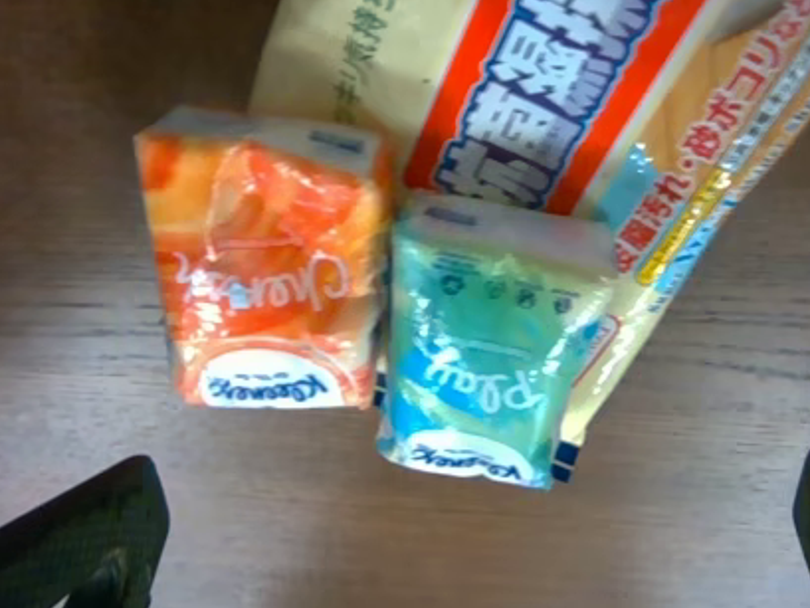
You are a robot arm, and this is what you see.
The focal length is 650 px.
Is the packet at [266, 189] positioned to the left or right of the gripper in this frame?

left

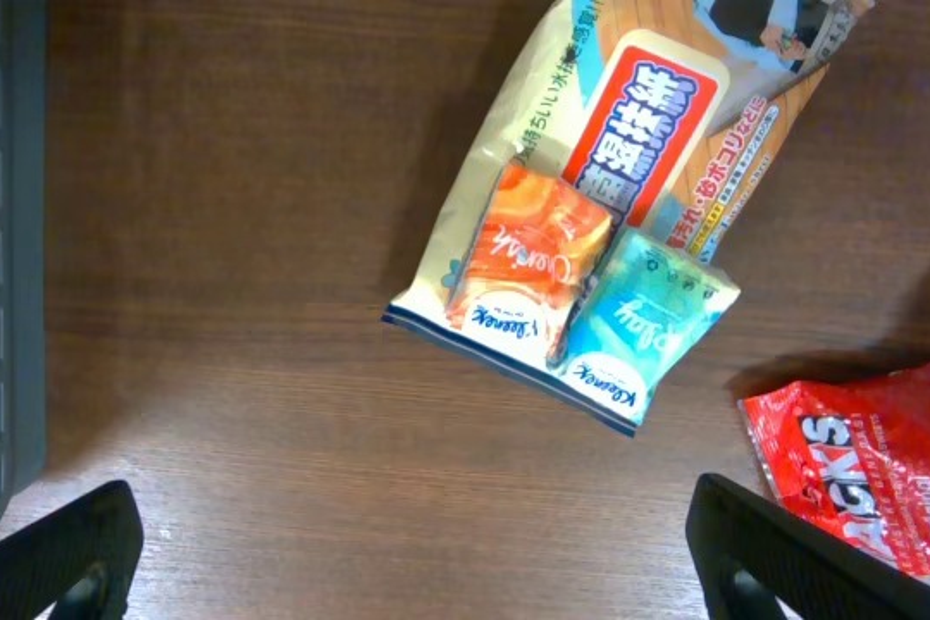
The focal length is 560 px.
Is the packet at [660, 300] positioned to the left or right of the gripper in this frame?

right

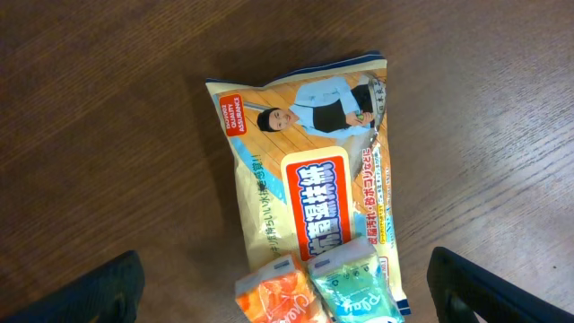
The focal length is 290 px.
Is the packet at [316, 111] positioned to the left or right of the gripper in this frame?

right

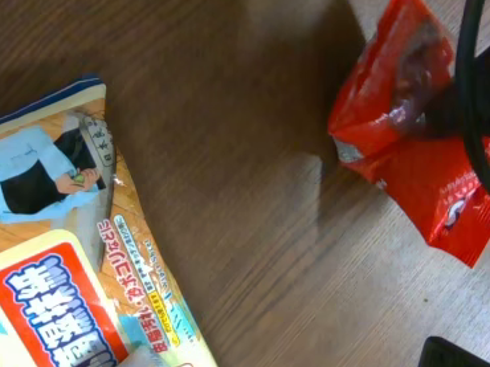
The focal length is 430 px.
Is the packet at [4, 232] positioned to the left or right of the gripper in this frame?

left

